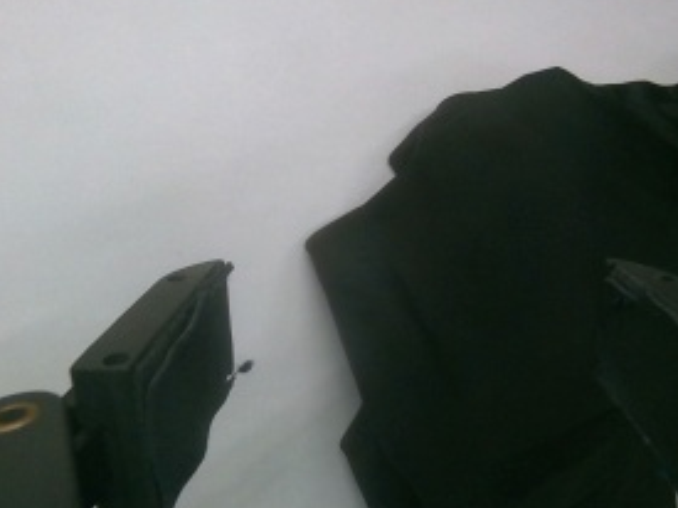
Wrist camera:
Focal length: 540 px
[INFO] real distance the spot at pixel [373, 230] to the spot at pixel [35, 415]: 0.14 metres.
[INFO] real distance the spot at pixel [13, 242] to the spot at pixel [117, 8]: 0.13 metres.
[INFO] the spot at pixel [607, 97] depth from viewpoint: 0.25 metres.
